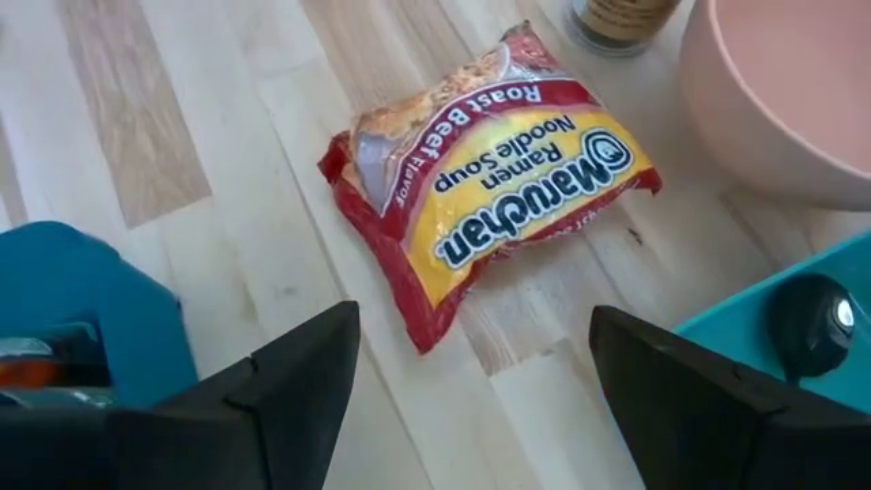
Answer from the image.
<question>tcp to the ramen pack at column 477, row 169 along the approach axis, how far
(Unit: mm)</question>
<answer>81 millimetres</answer>
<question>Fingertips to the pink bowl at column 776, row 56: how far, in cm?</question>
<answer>25.6 centimetres</answer>
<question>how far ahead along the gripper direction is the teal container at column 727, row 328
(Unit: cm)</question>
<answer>9.1 centimetres</answer>
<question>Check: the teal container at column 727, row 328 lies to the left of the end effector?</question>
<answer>No</answer>
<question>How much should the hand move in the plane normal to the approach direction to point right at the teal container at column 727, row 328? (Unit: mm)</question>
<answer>Right by 132 millimetres and down by 57 millimetres</answer>
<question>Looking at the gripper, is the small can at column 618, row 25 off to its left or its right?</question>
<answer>Right</answer>
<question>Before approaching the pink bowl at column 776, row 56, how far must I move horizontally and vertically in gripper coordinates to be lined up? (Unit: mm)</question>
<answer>Right by 179 millimetres and up by 69 millimetres</answer>
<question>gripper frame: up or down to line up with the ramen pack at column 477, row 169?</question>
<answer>Up</answer>
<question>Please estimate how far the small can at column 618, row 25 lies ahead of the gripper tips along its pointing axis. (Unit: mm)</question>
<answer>166 millimetres</answer>
